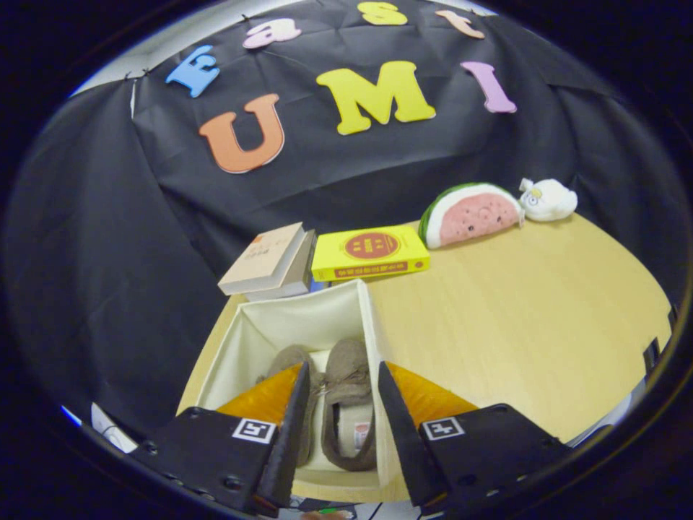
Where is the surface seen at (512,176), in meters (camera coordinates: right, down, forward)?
(0.669, -0.391, 0.700)

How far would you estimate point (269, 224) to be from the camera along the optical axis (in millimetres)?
853

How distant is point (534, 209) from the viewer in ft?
1.586

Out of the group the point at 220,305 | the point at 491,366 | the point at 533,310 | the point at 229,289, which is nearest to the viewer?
the point at 491,366

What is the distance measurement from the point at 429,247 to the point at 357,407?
45.8 centimetres

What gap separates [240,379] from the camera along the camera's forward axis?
24.2 cm

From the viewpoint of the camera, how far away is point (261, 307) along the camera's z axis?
0.299 metres

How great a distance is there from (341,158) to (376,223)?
0.978ft

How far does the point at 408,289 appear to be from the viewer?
18.17 inches

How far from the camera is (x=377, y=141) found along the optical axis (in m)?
0.685

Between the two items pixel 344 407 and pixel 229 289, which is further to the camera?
pixel 229 289

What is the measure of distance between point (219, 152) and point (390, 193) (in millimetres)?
681

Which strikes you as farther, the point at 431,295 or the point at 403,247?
the point at 403,247

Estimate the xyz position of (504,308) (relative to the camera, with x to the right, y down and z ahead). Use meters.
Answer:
(0.277, 0.097, 0.330)

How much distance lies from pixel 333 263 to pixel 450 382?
1.185ft

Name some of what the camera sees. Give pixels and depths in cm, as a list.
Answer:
- box (307, 318): 30.4 cm
- table (530, 318): 28.7 cm

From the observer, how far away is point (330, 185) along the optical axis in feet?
2.538

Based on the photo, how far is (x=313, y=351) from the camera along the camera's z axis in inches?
14.00
